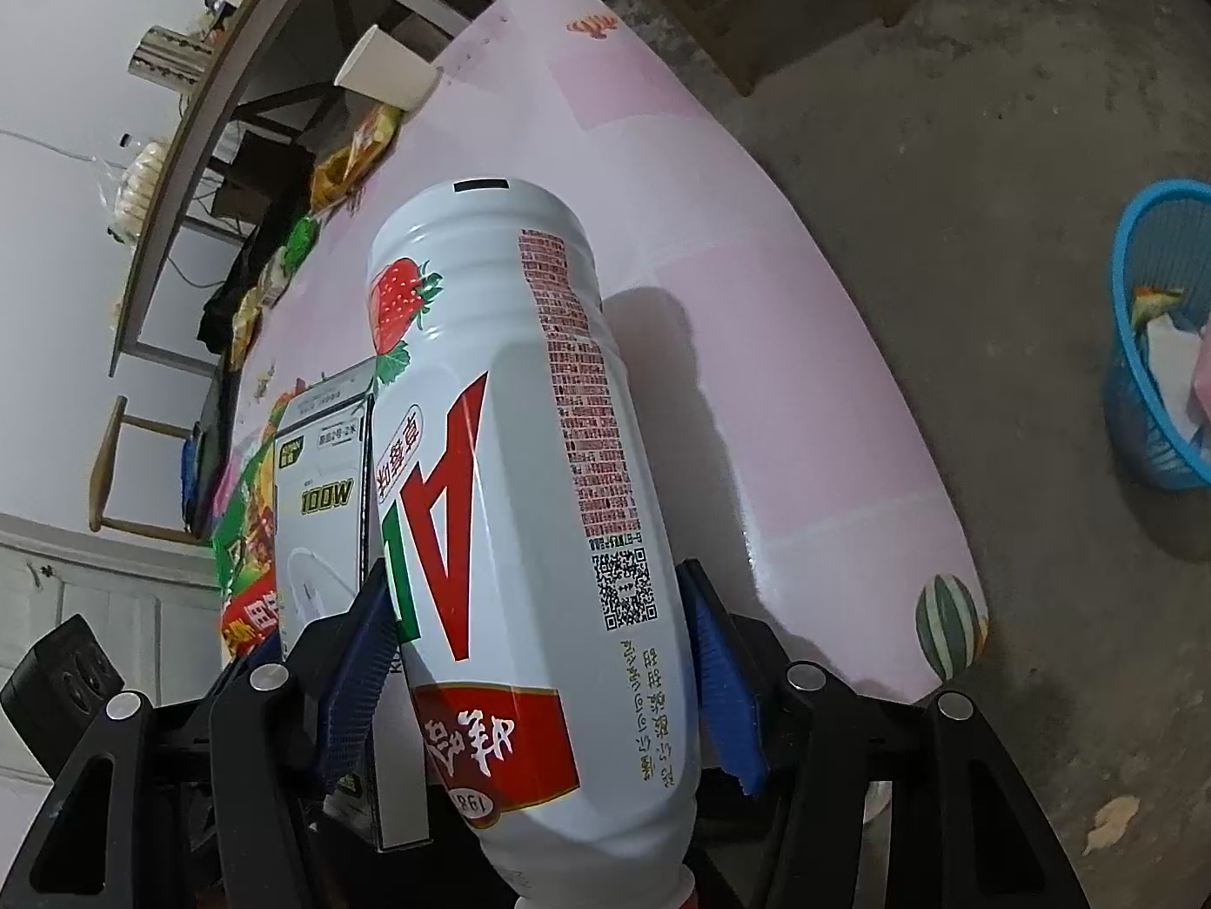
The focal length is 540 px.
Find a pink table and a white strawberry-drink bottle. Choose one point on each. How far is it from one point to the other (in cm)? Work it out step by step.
Pink table: pixel (790, 408), depth: about 13.7 cm
White strawberry-drink bottle: pixel (519, 479), depth: about 9.5 cm
Difference across the image: about 7.4 cm
Depth difference = 13.7 - 9.5 = 4.2 cm
Total distance = sqrt(difference across the image^2 + depth difference^2) = sqrt(7.4^2 + 4.2^2) = 8.5 cm
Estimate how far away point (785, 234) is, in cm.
16.8
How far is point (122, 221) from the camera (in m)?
0.813
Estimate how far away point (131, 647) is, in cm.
132.7
